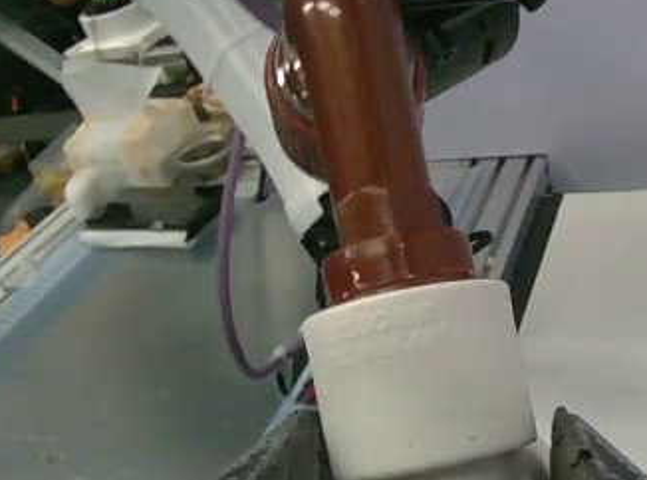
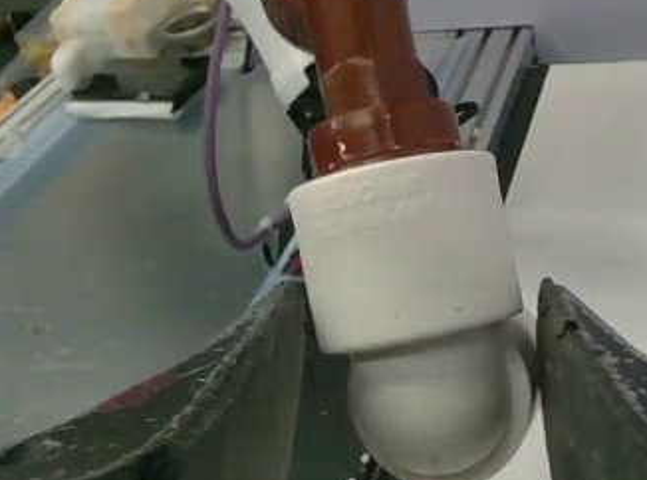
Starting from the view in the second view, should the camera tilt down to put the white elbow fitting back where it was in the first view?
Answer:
No.
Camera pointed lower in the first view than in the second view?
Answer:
No.
